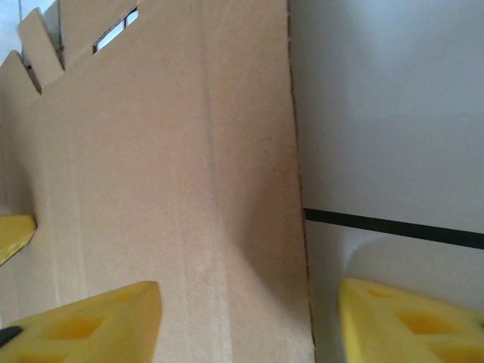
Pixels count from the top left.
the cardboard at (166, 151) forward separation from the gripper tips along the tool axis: 7cm
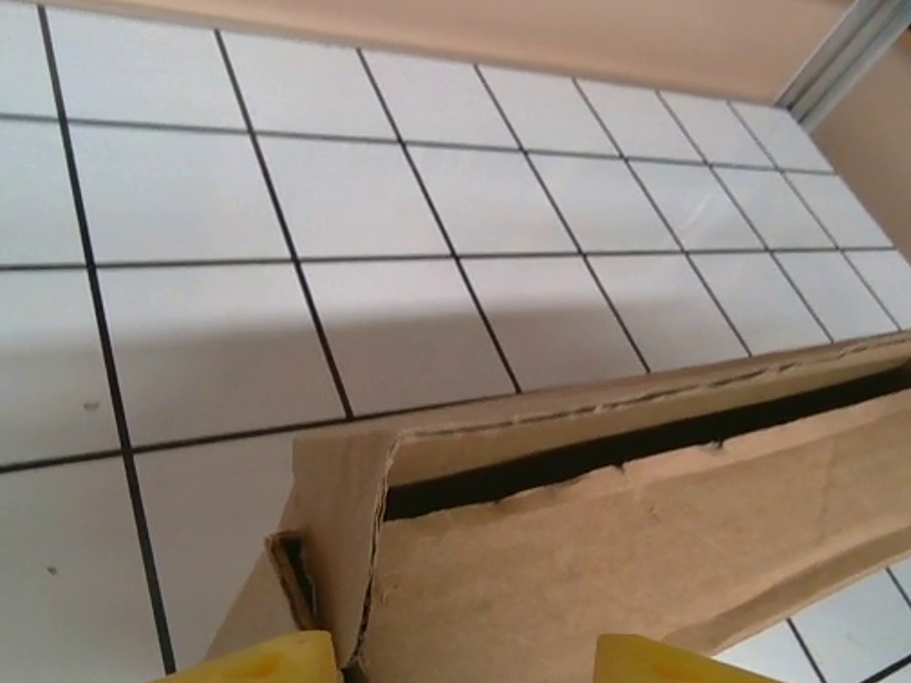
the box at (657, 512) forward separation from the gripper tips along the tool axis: 7cm
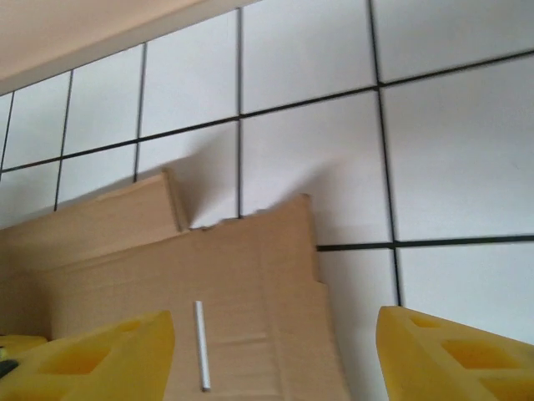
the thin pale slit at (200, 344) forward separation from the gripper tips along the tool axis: 9cm
